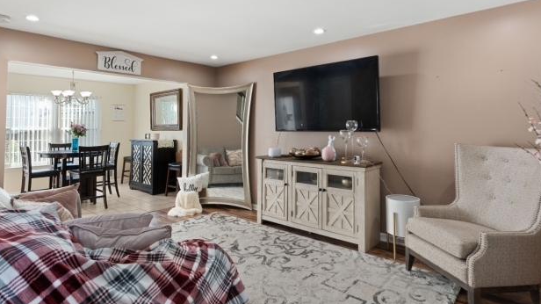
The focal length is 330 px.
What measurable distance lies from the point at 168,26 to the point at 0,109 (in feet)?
6.59

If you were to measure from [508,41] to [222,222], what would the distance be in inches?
140

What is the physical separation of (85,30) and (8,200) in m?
2.23

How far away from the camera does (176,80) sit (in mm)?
5074

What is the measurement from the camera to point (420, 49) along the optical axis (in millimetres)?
3544

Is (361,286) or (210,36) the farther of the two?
(210,36)

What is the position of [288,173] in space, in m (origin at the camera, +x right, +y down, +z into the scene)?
(0.21, 0.26, 4.00)

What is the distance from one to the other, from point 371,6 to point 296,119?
1.67m

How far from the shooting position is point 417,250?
107 inches

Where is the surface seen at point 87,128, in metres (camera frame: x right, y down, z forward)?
(-4.06, -0.51, 7.11)

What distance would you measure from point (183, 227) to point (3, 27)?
293 cm

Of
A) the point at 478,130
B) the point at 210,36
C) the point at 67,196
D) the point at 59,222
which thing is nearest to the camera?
the point at 59,222

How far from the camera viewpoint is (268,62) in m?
4.93

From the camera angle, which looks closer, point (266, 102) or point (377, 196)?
point (377, 196)

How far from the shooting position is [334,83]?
3923mm

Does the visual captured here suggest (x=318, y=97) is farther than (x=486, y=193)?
Yes

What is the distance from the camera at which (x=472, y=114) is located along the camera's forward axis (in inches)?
128

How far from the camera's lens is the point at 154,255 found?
51.5 inches

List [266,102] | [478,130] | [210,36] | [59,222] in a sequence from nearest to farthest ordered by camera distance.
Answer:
1. [59,222]
2. [478,130]
3. [210,36]
4. [266,102]

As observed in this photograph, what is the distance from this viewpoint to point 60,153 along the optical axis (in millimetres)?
4895

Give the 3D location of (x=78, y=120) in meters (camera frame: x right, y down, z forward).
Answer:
(-4.18, -0.68, 6.99)

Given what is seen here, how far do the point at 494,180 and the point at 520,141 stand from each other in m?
0.51

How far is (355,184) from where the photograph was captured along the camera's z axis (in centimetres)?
344
